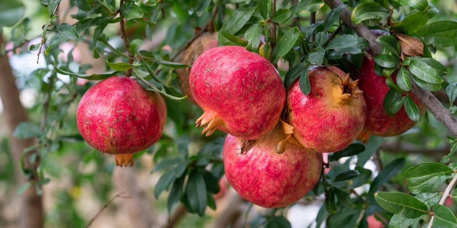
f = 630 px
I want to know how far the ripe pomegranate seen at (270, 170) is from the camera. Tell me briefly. Along the camera's viewing axis, the ripe pomegranate seen at (270, 170) is 60.1 cm out.
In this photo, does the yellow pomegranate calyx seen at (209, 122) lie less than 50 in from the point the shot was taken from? Yes
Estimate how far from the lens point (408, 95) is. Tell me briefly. In camera coordinates, point (408, 95) has a depth of 59.9 cm.
